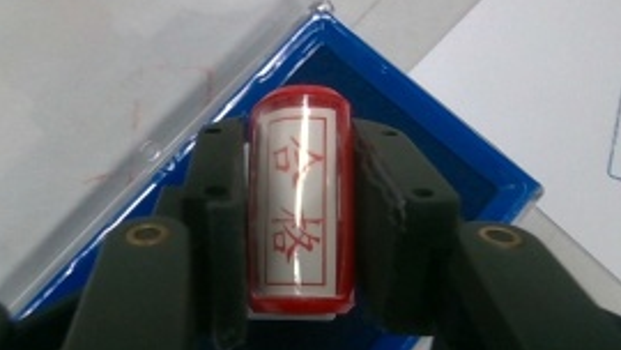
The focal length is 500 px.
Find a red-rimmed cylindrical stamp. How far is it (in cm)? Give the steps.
Position in the image: (300, 153)
Endpoints: (301, 86), (301, 314)
Size in the image = 314 − 86 = 228 px
True size ≈ 4.7 cm
Distance from the camera = focal length × true size ÷ size in the image = 500 × 4.7 ÷ 228 = 10.3 cm
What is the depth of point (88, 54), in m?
0.162
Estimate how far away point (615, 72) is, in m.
0.165
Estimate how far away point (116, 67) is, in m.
0.161
